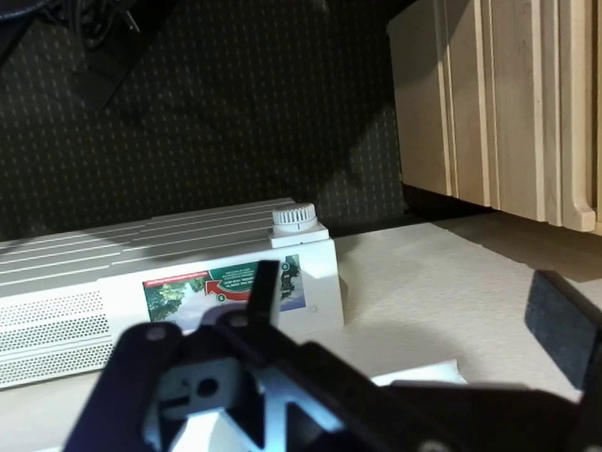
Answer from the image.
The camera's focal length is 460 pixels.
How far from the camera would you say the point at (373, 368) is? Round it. It's 53 centimetres away.
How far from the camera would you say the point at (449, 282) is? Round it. It's 76 centimetres away.
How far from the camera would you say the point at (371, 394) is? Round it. It's 8 centimetres away.
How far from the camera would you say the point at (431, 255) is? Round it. It's 91 centimetres away.
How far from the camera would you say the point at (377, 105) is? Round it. It's 122 centimetres away.
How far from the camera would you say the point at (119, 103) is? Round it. It's 114 centimetres away.
